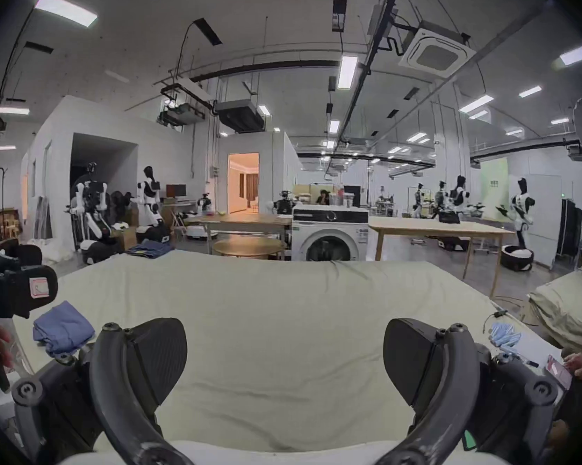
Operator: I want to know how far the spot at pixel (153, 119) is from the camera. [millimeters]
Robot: 4476 mm.
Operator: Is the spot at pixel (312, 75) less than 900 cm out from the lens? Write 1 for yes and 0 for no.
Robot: 1
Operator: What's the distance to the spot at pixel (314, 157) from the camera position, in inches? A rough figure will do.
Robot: 309 in.
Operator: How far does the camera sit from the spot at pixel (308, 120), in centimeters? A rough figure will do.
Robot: 791 cm.
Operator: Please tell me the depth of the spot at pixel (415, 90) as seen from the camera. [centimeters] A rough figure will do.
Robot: 519 cm.
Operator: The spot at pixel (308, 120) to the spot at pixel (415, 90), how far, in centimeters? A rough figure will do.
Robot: 475 cm.
